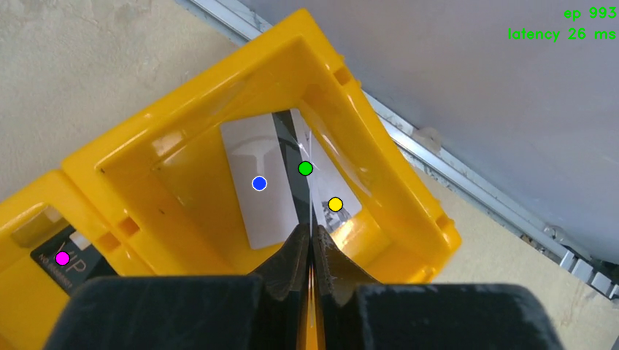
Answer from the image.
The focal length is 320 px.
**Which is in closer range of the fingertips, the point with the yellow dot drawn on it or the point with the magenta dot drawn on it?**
the point with the yellow dot drawn on it

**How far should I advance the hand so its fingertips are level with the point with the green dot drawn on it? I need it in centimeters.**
7.7cm

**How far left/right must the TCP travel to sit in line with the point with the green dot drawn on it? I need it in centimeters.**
left: 0.5cm

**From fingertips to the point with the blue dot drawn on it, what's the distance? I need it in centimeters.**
8.1cm

